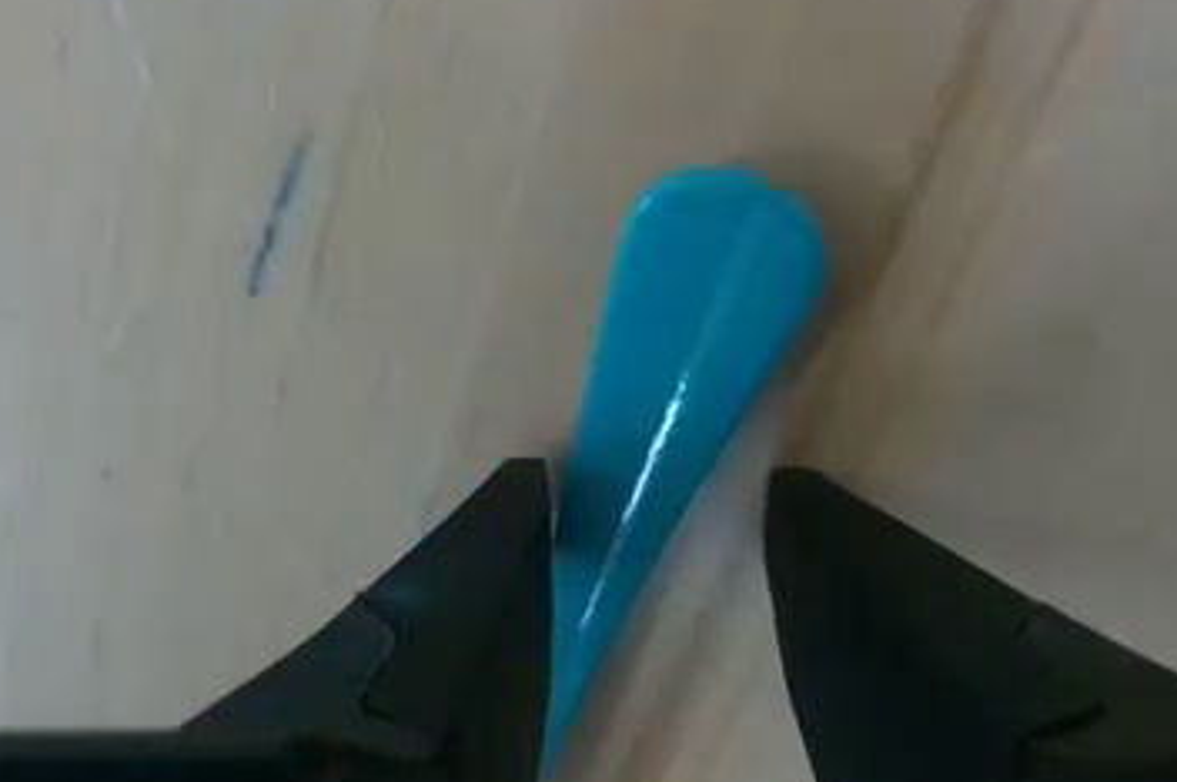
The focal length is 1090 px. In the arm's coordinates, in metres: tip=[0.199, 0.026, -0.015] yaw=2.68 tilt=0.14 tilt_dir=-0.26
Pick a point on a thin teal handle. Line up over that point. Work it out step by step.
Thin teal handle: pixel (723, 262)
Spot straight below the gripper: (664, 511)
Error right in the picture ≈ 0.005 m
Error up in the picture ≈ 0.028 m
Picture right, in the arm's axes = (cos(yaw), sin(yaw)) = (cos(2.68), sin(2.68)) = (-0.895, 0.445)
Picture up, in the arm's axes = (-sin(yaw), cos(yaw)) = (-0.445, -0.895)
Move = error right × picture right + error up × picture up = 0.005 × (-0.895, 0.445) + 0.028 × (-0.445, -0.895) = (-0.017, -0.023) m
Goal = tip + move = (0.199, 0.026) + (-0.017, -0.023) = (0.182, 0.003) m
Distance to move = √((-0.017)² + (-0.023)²) = 0.029 m
Lined up before the move (within 0.02 m)? 0.029 ≥ 0.02, so no
